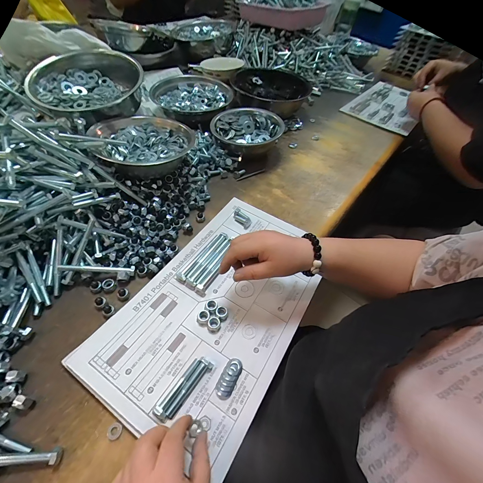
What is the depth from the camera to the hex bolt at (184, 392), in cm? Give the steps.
Opposite edges: (208, 360), (158, 419)
Physical size across the line of sight: about 9.3 cm
Size in the image = sqrt((208 - 158)^2 + (419 - 360)^2) = 77 px
Focal length: about 250 px
Depth = focal length * physical size / size in the image = 250 * 9.3 / 77 = 30.2 cm
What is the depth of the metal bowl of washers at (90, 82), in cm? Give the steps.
Opposite edges: (24, 86), (141, 86)
Physical size across the line of sight: about 24.5 cm
Size in the image = 141 - 24 = 117 px
Depth = focal length * physical size / size in the image = 250 * 24.5 / 117 = 52.4 cm
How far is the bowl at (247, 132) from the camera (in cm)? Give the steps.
Opposite edges: (209, 130), (284, 130)
Physical size across the line of sight: about 18.8 cm
Size in the image = 284 - 209 = 75 px
Depth = focal length * physical size / size in the image = 250 * 18.8 / 75 = 62.7 cm
